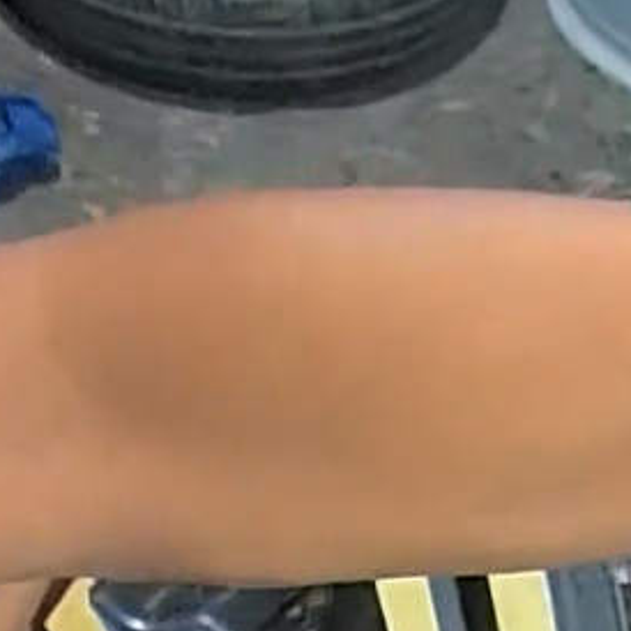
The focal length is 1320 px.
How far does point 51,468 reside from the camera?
245mm

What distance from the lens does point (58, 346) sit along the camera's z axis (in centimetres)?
24.3

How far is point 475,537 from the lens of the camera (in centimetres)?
24.4

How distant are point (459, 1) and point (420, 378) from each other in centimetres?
121.3

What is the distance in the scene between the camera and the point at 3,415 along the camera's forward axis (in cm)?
23.8

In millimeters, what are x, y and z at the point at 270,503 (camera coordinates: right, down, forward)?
(-8, 35, 245)

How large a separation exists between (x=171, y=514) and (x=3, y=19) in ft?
4.243

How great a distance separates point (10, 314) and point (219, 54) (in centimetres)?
115.8

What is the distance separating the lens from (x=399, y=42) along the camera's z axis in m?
1.396

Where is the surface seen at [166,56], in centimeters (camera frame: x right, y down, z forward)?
(-15.6, -27.1, 140.1)

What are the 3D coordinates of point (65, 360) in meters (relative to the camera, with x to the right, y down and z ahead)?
(-0.046, 0.008, 0.244)

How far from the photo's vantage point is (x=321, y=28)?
4.390 ft

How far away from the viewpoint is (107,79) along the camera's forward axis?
1.460 meters

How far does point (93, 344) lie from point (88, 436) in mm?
17

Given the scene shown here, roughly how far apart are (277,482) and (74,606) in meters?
0.220

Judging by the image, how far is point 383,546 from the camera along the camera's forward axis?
25.1cm

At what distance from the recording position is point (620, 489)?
229mm
